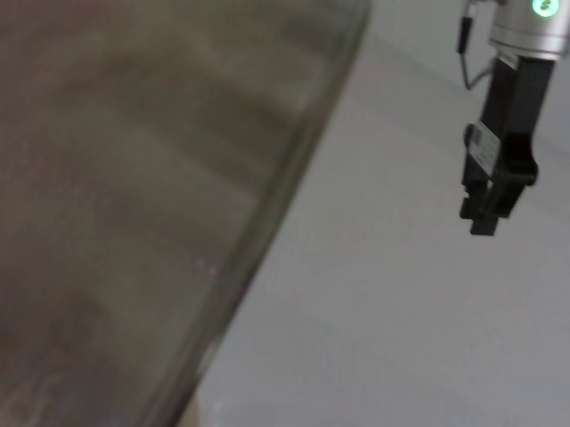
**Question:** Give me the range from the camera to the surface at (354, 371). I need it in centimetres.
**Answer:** That's 52.8 cm.

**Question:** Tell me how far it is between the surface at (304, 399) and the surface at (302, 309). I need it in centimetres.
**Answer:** It's about 8.9 cm.

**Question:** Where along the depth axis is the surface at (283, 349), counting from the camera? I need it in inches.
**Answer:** 20.2 in, roughly.

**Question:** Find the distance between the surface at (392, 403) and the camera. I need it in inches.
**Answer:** 20.8 in, roughly.

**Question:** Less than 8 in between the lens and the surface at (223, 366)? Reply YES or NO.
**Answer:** NO

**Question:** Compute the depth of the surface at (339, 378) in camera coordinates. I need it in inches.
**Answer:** The surface at (339, 378) sits about 20.4 in away.

